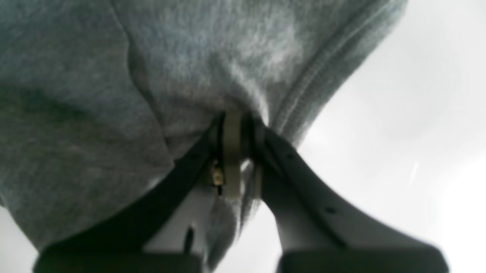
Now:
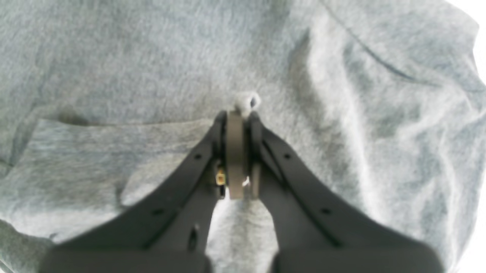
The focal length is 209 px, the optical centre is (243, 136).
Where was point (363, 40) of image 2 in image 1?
out of view
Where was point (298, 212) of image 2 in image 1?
on the gripper
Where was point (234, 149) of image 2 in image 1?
moved
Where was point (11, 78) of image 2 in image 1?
out of view
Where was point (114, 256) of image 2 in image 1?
on the gripper
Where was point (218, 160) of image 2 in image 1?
on the gripper
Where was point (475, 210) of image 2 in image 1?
out of view
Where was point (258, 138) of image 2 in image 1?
on the gripper
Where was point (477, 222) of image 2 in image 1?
out of view
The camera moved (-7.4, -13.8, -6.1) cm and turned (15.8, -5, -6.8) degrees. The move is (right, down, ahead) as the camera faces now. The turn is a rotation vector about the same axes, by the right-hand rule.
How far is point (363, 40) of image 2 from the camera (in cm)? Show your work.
Same point in image 1: out of view, so can't triangulate
Depth ≈ 15.5 cm
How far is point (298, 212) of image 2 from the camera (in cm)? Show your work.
Same point in image 1: it moves with the camera, so can't triangulate
Depth ≈ 6.3 cm
